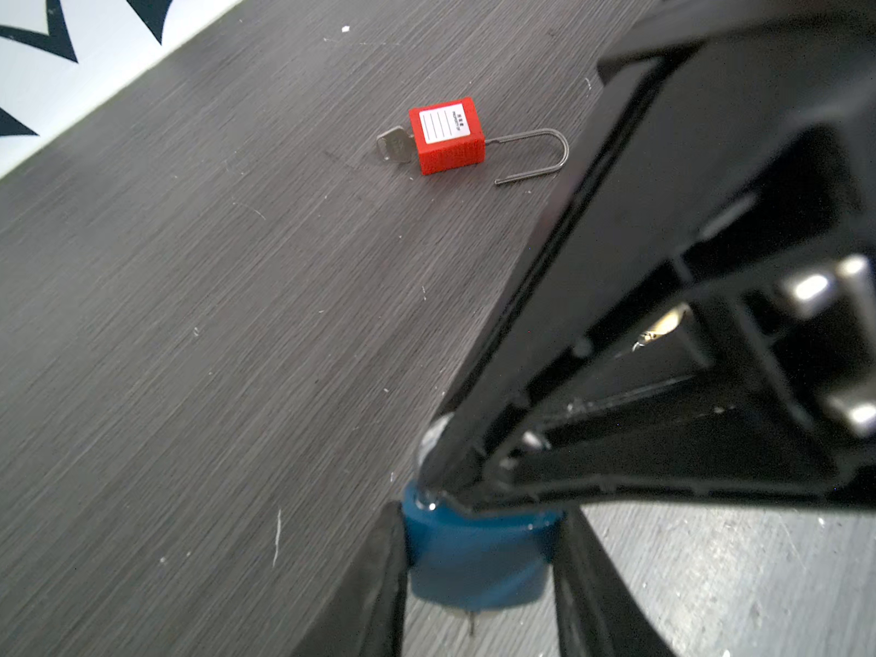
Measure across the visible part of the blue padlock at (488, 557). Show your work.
True span ~ 3.4 cm
Opposite edges: (407, 540), (546, 570)
Span in the image = sqrt((546 - 407)**2 + (570 - 540)**2) = 142 px
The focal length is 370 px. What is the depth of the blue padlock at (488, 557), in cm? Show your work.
Distance = focal length * true span / span in the image = 370 * 3.4 / 142 = 8.9 cm
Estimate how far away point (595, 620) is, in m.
0.063
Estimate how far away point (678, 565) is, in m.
0.176
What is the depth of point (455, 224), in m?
0.246
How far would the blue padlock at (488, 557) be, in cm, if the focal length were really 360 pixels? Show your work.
Distance = focal length * true span / span in the image = 360 * 3.4 / 142 = 8.6 cm
